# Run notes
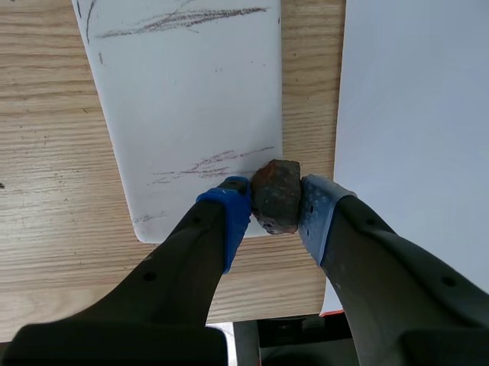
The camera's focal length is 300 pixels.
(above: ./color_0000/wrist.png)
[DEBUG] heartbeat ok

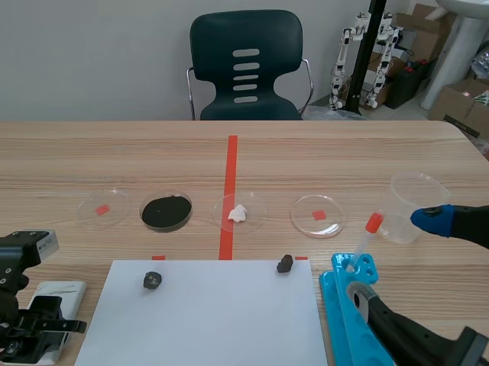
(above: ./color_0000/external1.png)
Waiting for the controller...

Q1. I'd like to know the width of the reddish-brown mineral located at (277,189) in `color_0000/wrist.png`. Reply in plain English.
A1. The real-world width of the reddish-brown mineral located at (277,189) in `color_0000/wrist.png` is close to 2.1 centimetres.

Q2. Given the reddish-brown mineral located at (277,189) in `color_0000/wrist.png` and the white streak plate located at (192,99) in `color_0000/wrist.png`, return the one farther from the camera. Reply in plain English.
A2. Of the pair the reddish-brown mineral located at (277,189) in `color_0000/wrist.png` and the white streak plate located at (192,99) in `color_0000/wrist.png`, the one farther out is the reddish-brown mineral.

